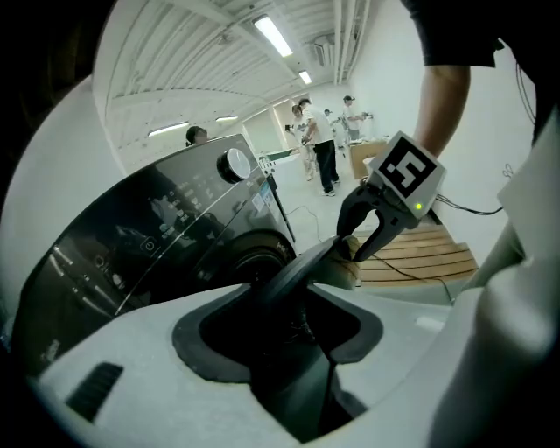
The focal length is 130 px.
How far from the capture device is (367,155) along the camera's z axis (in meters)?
1.976

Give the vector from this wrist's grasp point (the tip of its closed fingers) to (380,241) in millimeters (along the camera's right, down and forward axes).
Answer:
(144, -21, 63)

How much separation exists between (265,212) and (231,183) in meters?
0.115

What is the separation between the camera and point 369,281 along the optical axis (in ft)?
2.476

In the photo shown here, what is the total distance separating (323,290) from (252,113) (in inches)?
270.59

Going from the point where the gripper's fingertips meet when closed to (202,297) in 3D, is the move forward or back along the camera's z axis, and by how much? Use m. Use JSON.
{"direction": "back", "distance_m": 0.042}

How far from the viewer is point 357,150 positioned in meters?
2.014

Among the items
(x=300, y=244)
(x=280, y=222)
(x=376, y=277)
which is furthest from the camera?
(x=300, y=244)

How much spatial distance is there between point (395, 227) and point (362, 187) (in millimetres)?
78

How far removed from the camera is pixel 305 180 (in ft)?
10.350

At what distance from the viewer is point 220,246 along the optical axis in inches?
7.81

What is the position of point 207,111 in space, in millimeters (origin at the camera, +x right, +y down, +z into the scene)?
(-2284, -3447, 3133)

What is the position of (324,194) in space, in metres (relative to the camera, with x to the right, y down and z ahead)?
(0.775, -0.471, 2.264)

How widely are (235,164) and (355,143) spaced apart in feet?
8.695

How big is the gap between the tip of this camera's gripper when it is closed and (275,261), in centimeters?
26.3

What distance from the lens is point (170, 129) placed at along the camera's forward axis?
2420 mm

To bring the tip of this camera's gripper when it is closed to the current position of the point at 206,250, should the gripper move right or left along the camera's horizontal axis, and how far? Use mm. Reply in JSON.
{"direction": "left", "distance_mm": 114}

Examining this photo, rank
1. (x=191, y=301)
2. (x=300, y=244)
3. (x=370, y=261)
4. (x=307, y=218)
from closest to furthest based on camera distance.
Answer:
(x=191, y=301)
(x=370, y=261)
(x=300, y=244)
(x=307, y=218)

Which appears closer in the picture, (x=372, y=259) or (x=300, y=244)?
(x=372, y=259)

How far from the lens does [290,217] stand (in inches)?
80.61

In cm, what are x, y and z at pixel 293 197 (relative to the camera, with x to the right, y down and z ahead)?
(25.9, -47.6, 260.7)

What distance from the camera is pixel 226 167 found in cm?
21.5

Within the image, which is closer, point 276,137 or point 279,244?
point 279,244

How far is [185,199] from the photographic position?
6.02 inches

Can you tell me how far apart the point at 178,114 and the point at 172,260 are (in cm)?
444.3

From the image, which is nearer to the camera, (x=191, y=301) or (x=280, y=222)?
(x=191, y=301)

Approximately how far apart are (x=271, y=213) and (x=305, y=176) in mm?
3221
